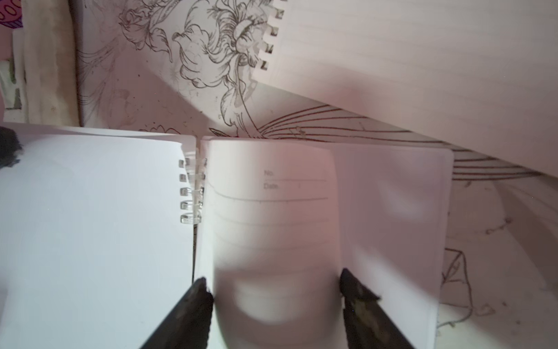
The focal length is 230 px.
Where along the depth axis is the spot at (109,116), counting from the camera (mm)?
Approximately 227 millimetres.
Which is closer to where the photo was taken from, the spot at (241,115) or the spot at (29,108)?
The spot at (241,115).
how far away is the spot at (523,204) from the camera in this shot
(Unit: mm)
Approximately 93 millimetres.
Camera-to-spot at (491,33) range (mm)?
Approximately 92 millimetres.
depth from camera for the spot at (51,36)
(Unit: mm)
Approximately 238 millimetres.
